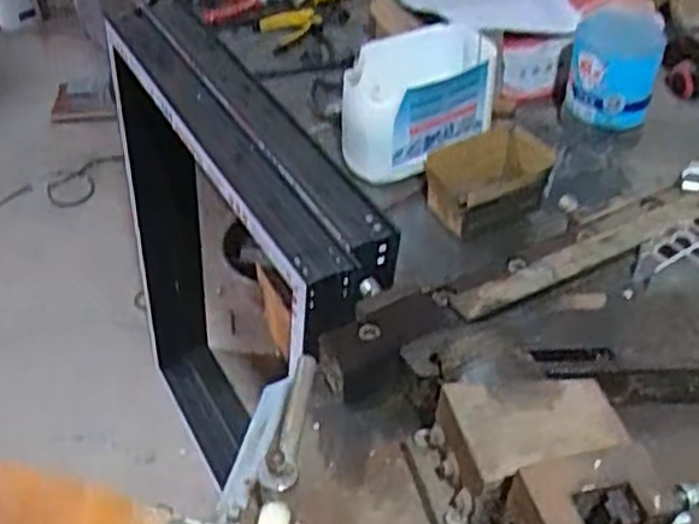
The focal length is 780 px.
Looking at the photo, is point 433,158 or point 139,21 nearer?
point 433,158

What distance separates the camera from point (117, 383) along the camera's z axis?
1.875 meters

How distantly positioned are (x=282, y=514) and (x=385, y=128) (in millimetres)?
639

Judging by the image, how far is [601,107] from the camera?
3.543ft

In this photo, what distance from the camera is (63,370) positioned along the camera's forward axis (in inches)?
76.30

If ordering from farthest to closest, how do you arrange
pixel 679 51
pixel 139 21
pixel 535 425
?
pixel 139 21
pixel 679 51
pixel 535 425

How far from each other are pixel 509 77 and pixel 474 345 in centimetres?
67.7

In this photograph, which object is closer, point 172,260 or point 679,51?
point 679,51

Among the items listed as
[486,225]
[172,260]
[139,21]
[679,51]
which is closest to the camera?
[486,225]

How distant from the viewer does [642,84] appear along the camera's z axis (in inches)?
41.87

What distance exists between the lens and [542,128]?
1191 millimetres

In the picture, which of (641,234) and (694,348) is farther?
(641,234)

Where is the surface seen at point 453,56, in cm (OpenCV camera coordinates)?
(13.5, -27.3, 108.7)

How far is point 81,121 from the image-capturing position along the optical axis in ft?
8.817

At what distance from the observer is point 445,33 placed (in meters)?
1.084

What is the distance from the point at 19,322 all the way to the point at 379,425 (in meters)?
1.708

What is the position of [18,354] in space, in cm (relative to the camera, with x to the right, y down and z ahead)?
(-87.6, 24.5, 197.9)

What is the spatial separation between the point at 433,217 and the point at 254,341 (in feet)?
3.326

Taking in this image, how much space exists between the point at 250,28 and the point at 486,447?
112.8 centimetres

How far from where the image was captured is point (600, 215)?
767 millimetres

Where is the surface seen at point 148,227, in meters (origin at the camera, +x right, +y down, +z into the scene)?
(-0.443, -0.076, 1.691)

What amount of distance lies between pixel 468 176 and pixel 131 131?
28.77 inches

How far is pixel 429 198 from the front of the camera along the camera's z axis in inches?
41.41
